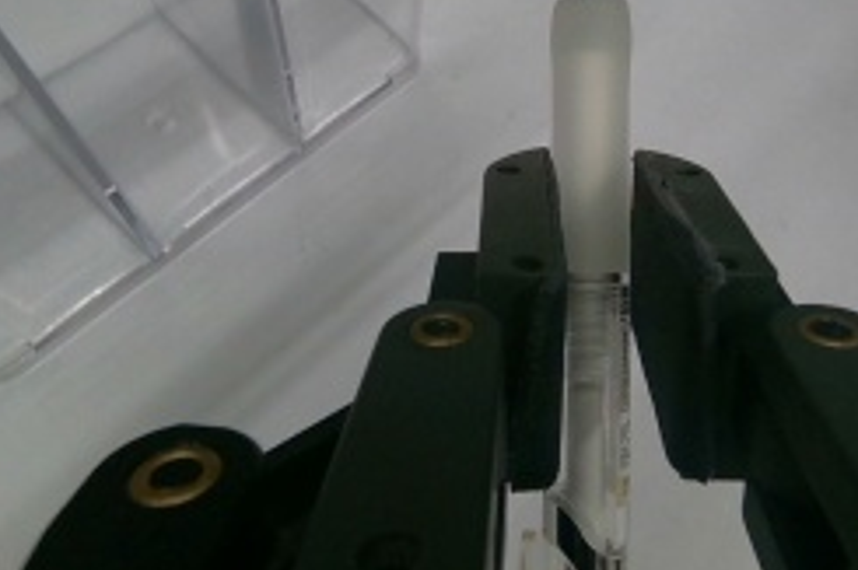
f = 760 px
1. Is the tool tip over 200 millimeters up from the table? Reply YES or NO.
NO
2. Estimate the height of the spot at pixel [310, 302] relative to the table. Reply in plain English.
Relative to the table, the height of the spot at pixel [310, 302] is 0 millimeters.
